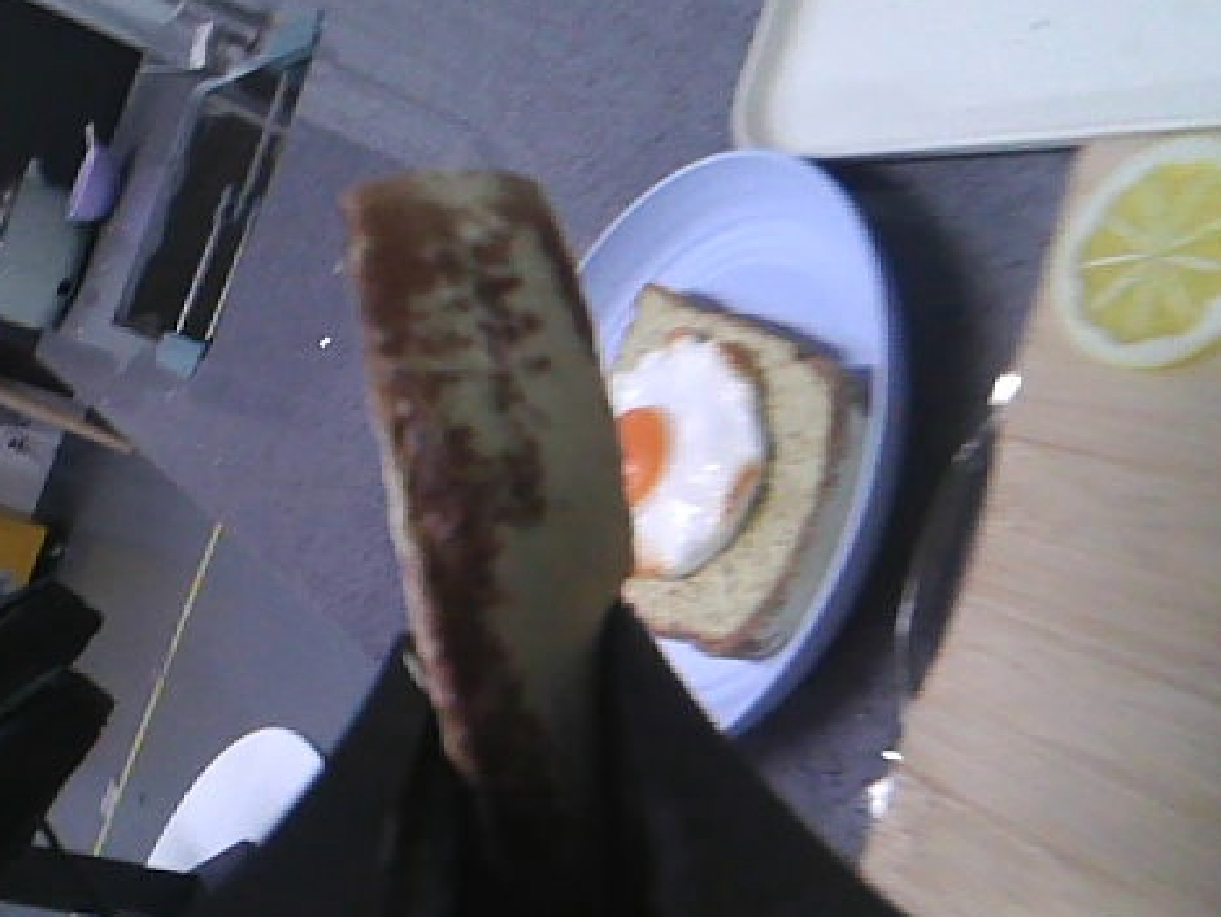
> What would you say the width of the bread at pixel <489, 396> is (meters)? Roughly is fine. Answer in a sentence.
A grasp on the bread at pixel <489, 396> requires a jaw opening of about 0.02 m.
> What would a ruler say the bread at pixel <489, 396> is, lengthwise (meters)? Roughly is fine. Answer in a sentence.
The real-world length of the bread at pixel <489, 396> comes to approximately 0.05 m.
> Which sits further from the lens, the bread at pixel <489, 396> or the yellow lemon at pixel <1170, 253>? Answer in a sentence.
From the camera's viewpoint, the farther of the yellow lemon at pixel <1170, 253> and the bread at pixel <489, 396> is the yellow lemon.
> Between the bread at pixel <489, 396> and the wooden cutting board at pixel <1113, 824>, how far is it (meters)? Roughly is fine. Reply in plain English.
Straight-line distance, the wooden cutting board at pixel <1113, 824> to the bread at pixel <489, 396>: 0.24 m.
